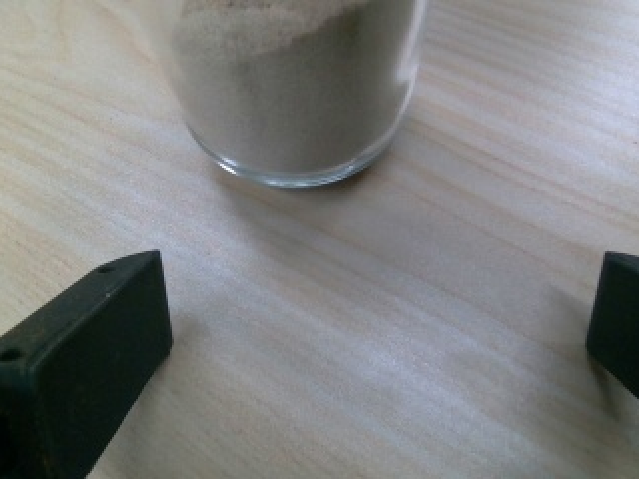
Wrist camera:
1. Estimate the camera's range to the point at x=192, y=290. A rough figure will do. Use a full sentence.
From the viewpoint of this photo, the point at x=192, y=290 is 5 in away.
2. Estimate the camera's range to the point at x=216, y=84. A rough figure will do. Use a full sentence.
From the viewpoint of this photo, the point at x=216, y=84 is 4 in away.
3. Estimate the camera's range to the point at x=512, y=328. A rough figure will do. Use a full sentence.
From the viewpoint of this photo, the point at x=512, y=328 is 5 in away.
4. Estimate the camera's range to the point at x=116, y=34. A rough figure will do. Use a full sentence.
From the viewpoint of this photo, the point at x=116, y=34 is 7 in away.
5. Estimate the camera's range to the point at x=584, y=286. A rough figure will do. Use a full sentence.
From the viewpoint of this photo, the point at x=584, y=286 is 5 in away.
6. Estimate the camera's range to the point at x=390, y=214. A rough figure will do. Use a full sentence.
From the viewpoint of this photo, the point at x=390, y=214 is 5 in away.
